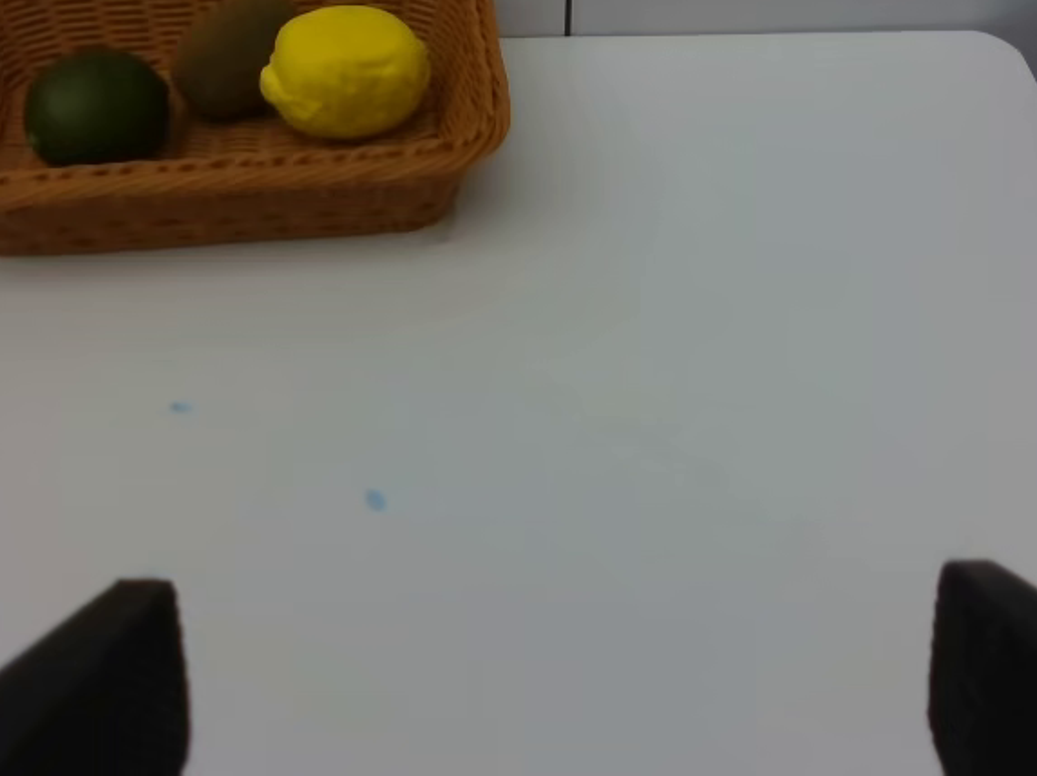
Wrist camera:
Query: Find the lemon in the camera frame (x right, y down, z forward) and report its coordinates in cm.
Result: (-8.7, -13.6, 54.0)
